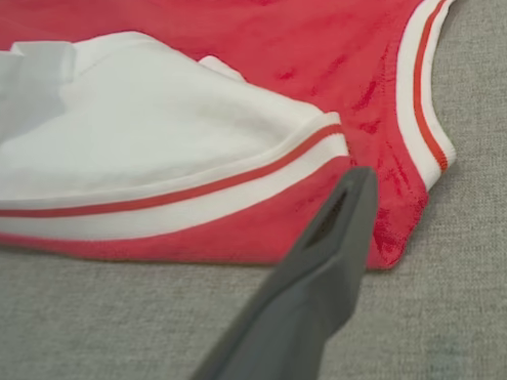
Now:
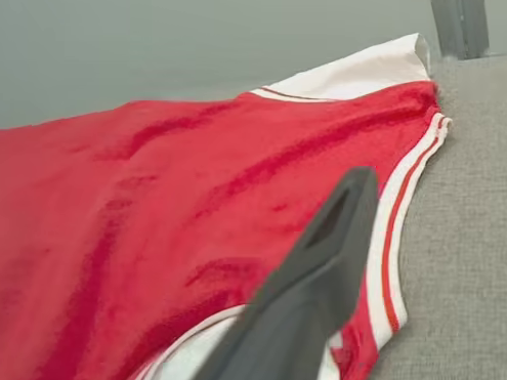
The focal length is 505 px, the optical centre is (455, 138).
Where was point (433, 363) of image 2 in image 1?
[453, 232]
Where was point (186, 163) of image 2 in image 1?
[157, 33]
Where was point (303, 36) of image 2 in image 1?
out of view
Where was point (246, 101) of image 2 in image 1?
out of view
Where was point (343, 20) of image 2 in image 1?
out of view
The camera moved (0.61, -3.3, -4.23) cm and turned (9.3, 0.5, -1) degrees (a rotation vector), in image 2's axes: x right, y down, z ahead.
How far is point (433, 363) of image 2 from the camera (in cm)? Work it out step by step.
Same point in image 1: (453, 232)
Lens distortion: small
With the camera's turn undone = (453, 232) rotated by (-9.3, -0.5, 1) degrees = (446, 320)
Shift in y = 320 - 363 = -43 px
Pixels from centre = 320 - 138 = 182 px
Depth = (focal length × move down - pixels from centre × move ahead) / shift = (505 × (-3.3) - 182 × (-4.23)) / (-43) = (-1666.5 - (-769.86)) / (-43) = -896.64 / (-43) = 20.9 cm
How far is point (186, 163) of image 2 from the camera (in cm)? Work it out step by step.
Same point in image 1: (157, 33)
Lens distortion: small
With the camera's turn undone = (157, 33) rotated by (-9.3, -0.5, 1) degrees = (158, 111)
Shift in y = 111 - 163 = -52 px
Pixels from centre = 111 - 138 = -27 px
Depth = (focal length × move down - pixels from centre × move ahead) / shift = (505 × (-3.3) - (-27) × (-4.23)) / (-52) = (-1666.5 - 114.21) / (-52) = -1780.71 / (-52) = 34.2 cm
